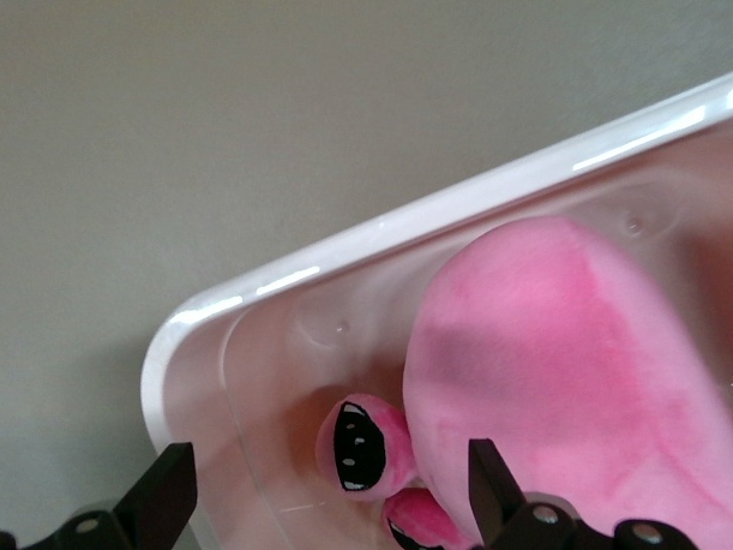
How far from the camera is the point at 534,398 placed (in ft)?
0.62

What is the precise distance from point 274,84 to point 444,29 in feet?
0.39

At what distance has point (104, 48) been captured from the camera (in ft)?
1.12

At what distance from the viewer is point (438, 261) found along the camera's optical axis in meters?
0.31

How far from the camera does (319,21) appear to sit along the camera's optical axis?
30.7cm

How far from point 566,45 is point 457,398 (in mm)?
222

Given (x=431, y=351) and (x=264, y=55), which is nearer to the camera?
(x=431, y=351)

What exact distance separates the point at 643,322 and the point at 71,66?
412 mm

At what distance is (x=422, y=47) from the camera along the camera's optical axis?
0.30 m

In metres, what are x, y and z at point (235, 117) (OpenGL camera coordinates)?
(-0.093, 0.112, -0.330)

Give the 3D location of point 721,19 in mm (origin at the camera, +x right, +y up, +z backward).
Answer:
(200, 143, -263)

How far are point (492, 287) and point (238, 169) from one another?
0.22 metres

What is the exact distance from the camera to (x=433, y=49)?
0.29m

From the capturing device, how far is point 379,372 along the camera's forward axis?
334 millimetres

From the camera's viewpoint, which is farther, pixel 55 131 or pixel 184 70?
pixel 55 131

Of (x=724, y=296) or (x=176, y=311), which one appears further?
(x=724, y=296)

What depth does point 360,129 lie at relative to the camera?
1.026 feet

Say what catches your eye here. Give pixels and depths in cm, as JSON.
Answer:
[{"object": "toy", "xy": [565, 363], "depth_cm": 18.3}, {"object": "box wall", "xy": [337, 249], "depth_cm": 18.3}]
